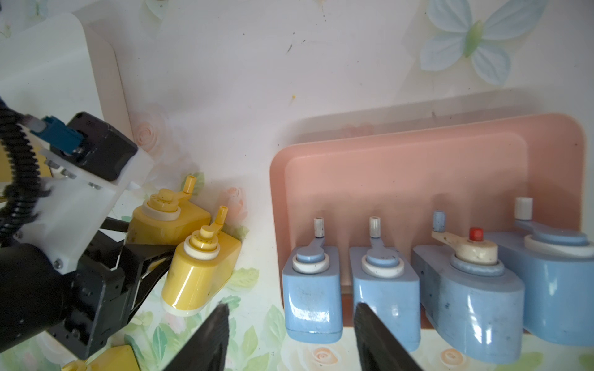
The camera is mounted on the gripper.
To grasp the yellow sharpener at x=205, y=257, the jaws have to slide left.
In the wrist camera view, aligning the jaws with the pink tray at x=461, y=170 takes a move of 7.0 in right and 0.4 in up.
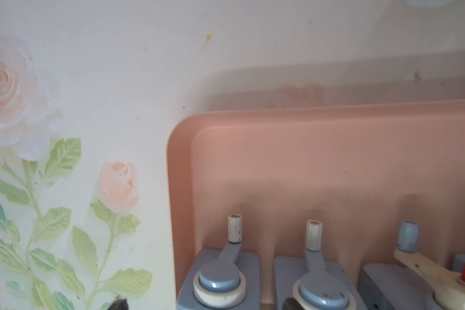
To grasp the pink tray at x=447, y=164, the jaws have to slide right.
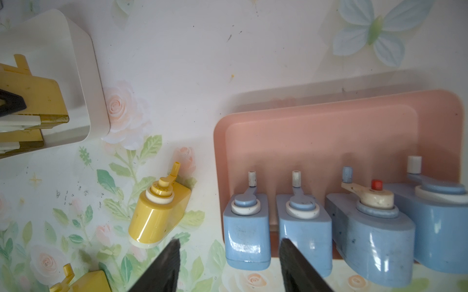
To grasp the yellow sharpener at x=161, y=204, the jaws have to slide left.
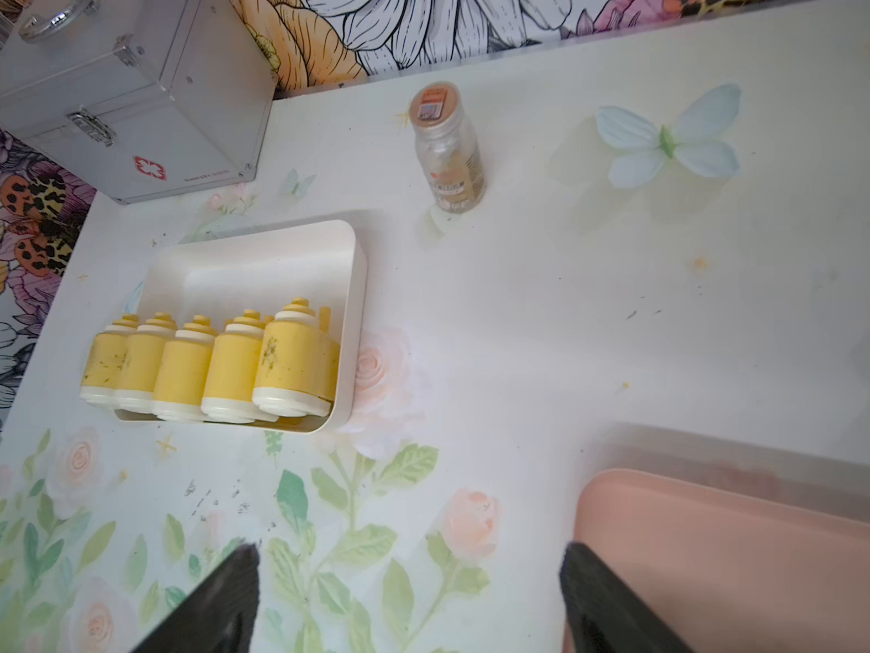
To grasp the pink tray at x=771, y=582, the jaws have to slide right.
